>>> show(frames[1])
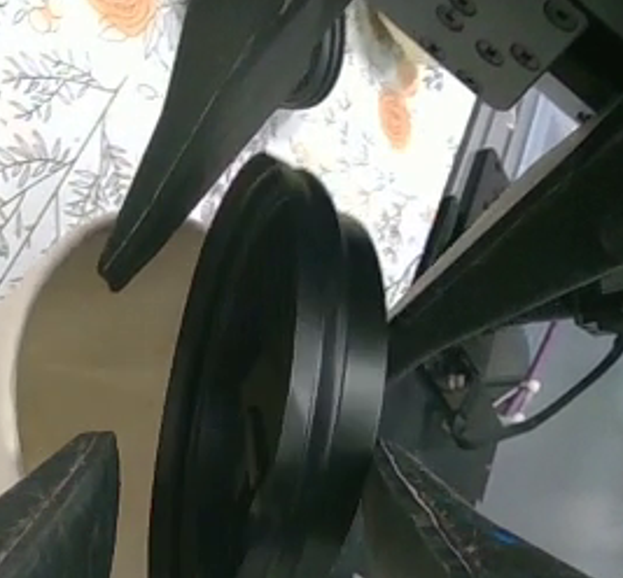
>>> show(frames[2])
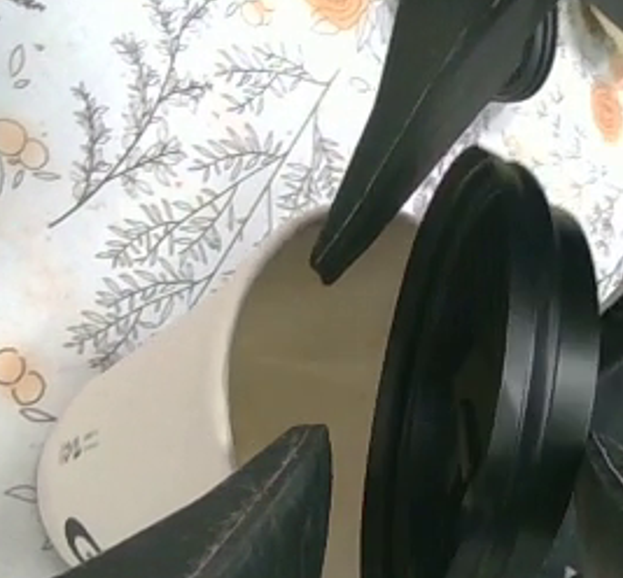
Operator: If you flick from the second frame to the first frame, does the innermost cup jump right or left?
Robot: left
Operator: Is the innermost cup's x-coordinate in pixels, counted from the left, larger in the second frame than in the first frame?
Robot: yes
